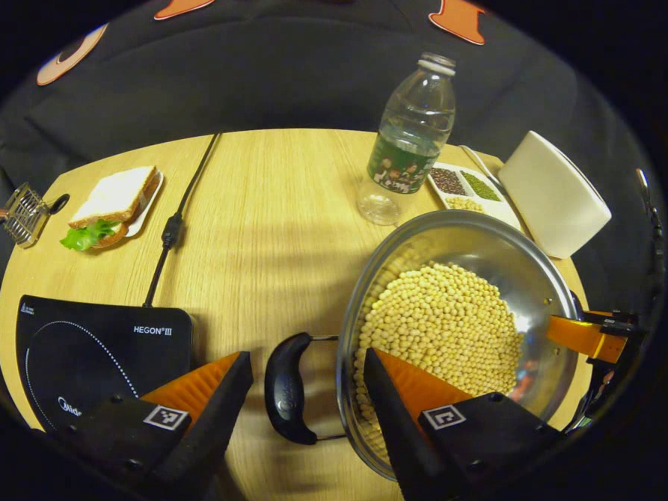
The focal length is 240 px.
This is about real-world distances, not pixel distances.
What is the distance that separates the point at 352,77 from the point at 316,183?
0.27 meters

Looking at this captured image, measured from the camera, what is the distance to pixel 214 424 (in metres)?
0.06

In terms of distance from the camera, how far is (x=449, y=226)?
0.653 feet

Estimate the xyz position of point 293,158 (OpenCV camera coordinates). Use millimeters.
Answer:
(-56, -155, 324)

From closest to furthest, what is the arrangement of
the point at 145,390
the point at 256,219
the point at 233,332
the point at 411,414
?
1. the point at 411,414
2. the point at 145,390
3. the point at 233,332
4. the point at 256,219

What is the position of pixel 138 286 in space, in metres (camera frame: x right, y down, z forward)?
(-0.194, 0.041, 0.178)

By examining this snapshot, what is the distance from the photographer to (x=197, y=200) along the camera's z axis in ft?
0.83

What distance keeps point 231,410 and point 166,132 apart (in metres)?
0.53

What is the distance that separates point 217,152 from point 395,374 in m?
0.39

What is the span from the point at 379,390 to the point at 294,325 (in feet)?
0.34

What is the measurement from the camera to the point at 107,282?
0.559 feet

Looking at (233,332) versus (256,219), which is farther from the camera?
(256,219)

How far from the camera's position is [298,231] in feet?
0.81

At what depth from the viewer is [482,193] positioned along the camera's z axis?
1.052 feet

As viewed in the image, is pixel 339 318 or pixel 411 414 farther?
pixel 339 318

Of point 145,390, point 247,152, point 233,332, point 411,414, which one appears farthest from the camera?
point 247,152

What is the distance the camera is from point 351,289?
22.0cm

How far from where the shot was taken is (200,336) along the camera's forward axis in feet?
0.55

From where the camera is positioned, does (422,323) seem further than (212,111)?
No

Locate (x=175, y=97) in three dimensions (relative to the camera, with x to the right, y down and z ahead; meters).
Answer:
(-0.283, -0.336, 0.285)

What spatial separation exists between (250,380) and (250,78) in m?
0.49

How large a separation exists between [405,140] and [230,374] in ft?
0.76

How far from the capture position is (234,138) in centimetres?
34.3
